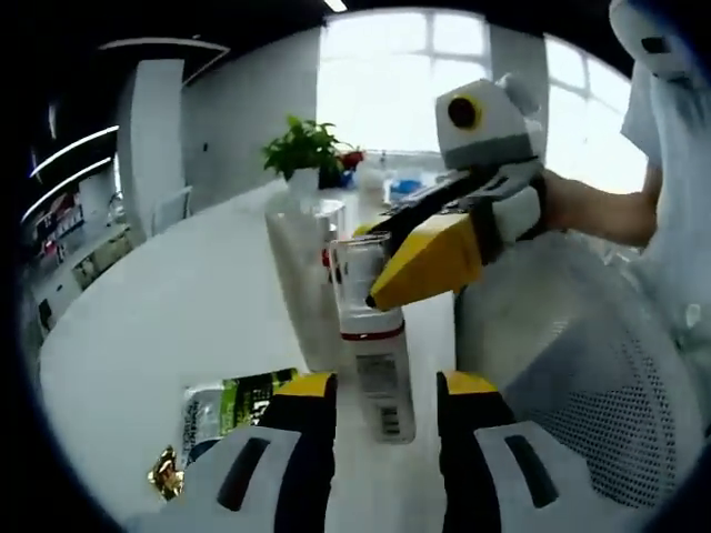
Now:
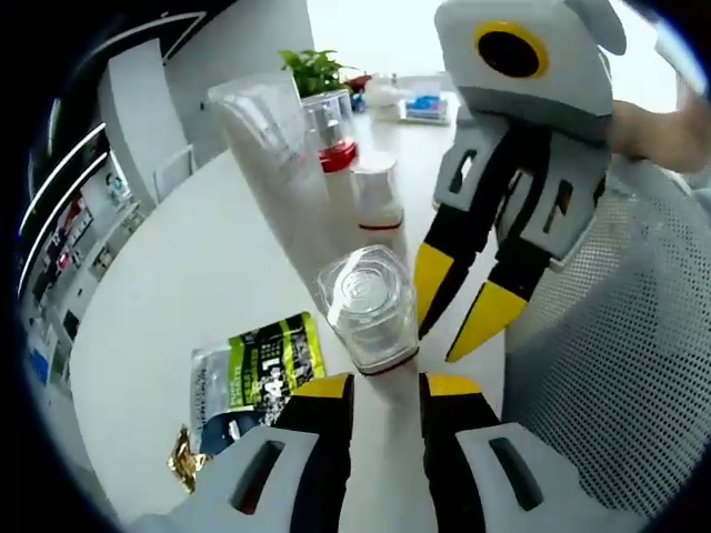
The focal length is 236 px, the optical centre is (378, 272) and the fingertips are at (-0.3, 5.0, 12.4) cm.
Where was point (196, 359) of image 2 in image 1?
[188, 391]
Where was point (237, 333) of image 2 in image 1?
[230, 376]
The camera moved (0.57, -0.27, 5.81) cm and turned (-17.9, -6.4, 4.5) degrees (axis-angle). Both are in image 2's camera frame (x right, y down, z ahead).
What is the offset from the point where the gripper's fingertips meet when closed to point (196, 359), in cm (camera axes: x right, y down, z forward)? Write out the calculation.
Match in image 1: (188, 391)
Lens distortion: too large to triangulate
Depth by eye ≈ 18.5 cm
Right of the camera ≈ -19.7 cm
Down from the camera ≈ 9.3 cm
Offset = (right, down, depth) − fingertips = (-19.7, 9.3, 18.5) − (-0.3, 5.0, 12.4) = (-19.4, 4.3, 6.1) cm
If I closed now, would that point be between the fingertips? no
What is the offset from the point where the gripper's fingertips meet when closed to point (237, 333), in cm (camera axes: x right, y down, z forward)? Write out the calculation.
Match in image 1: (230, 376)
Lens distortion: too large to triangulate
Depth by eye ≈ 20.2 cm
Right of the camera ≈ -14.3 cm
Down from the camera ≈ 6.1 cm
Offset = (right, down, depth) − fingertips = (-14.3, 6.1, 20.2) − (-0.3, 5.0, 12.4) = (-14.0, 1.1, 7.8) cm
If I closed now, would that point be between the fingertips? no
